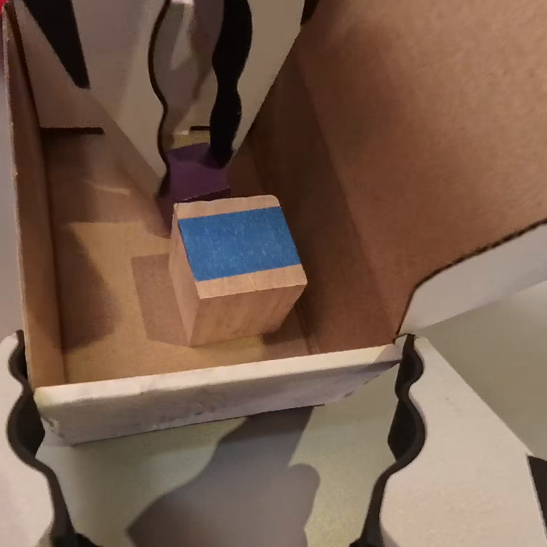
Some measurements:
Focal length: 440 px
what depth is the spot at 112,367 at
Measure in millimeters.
Looks like 159 mm.
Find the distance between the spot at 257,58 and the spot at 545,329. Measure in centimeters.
About 18.3 cm apart.
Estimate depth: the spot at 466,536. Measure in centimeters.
Somewhere near 6.6 cm.
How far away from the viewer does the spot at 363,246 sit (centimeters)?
About 15.6 cm.
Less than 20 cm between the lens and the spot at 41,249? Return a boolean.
True
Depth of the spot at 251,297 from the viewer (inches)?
Roughly 6.0 in.
